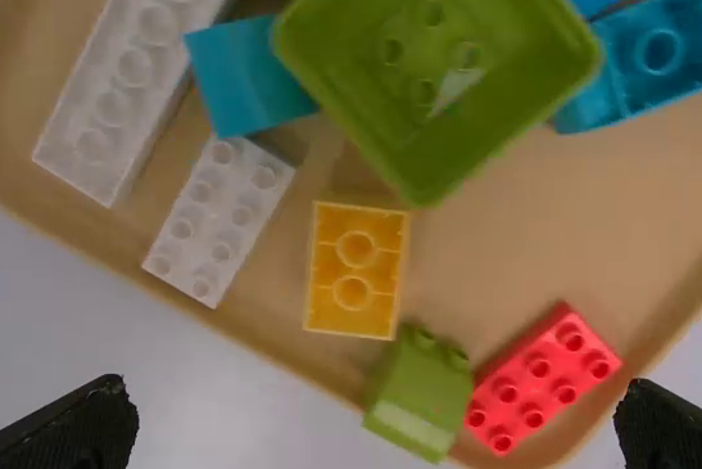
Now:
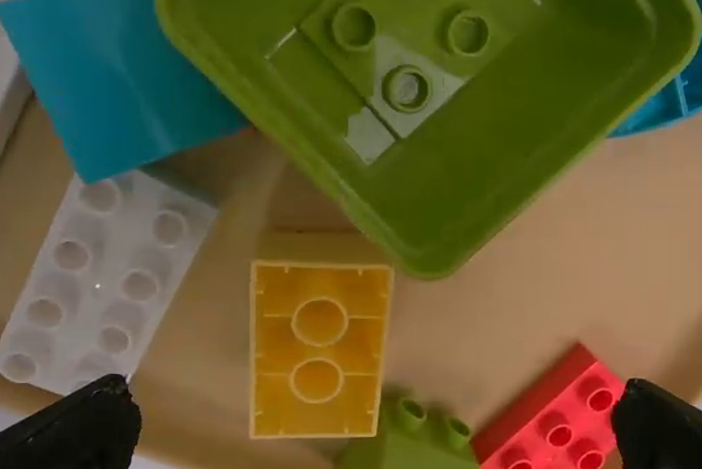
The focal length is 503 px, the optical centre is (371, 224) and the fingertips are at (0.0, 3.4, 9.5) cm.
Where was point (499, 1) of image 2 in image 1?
[488, 35]
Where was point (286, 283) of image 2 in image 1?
[336, 220]
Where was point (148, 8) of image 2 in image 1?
[269, 40]
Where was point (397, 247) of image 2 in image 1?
[407, 191]
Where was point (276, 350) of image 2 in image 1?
[326, 268]
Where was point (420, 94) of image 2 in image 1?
[430, 96]
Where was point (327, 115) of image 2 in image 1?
[370, 107]
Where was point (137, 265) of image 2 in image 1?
[241, 203]
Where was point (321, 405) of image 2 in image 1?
[355, 312]
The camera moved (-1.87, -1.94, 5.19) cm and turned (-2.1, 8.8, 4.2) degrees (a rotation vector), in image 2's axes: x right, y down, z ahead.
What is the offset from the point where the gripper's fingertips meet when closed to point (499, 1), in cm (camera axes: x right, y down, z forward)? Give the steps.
Same point in image 1: (488, 35)
Lens distortion: small
With the camera's turn undone = (488, 35) rotated by (2.1, -8.8, -4.2) degrees = (395, 13)
Parallax in x = 395 - 499 = -104 px
Pixels from centre = 395 - 371 = 24 px
Depth = (focal length * move right - pixels from centre * move ahead) / parallax = (503 * (-1.87) - 24 * 5.19) / (-104) = (-940.61 - 124.56) / (-104) = -1065.17 / (-104) = 10.2 cm
Right of the camera = (x - centre x) * depth / focal length = (499 - 371) * 10.2 / 503 = 2.6 cm
Down from the camera = (y - centre y) * depth / focal length = (1 - 224) * 10.2 / 503 = -4.5 cm
Offset = (right, down, depth) - fingertips = (2.6, -4.5, 10.2) - (0.0, 3.4, 9.5) = (2.6, -7.9, 0.7) cm
Between the fingers? no
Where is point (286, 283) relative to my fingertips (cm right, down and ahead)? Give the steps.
Same point in image 1: (336, 220)
Lens distortion: small
With the camera's turn undone = (336, 220) rotated by (2.1, -8.8, -4.2) degrees = (256, 207)
Parallax in y = 207 - 283 = -76 px
Pixels from centre = 207 - 224 = -17 px
Depth = (focal length * move down - pixels from centre * move ahead) / parallax = (503 * (-1.94) - (-17) * 5.19) / (-76) = (-975.82 - (-88.23)) / (-76) = -887.59 / (-76) = 11.7 cm
Right of the camera = (x - centre x) * depth / focal length = (286 - 371) * 11.7 / 503 = -2.0 cm
Down from the camera = (y - centre y) * depth / focal length = (283 - 224) * 11.7 / 503 = 1.4 cm
Offset = (right, down, depth) - fingertips = (-2.0, 1.4, 11.7) - (0.0, 3.4, 9.5) = (-2.0, -2.0, 2.2) cm
Between the fingers? no
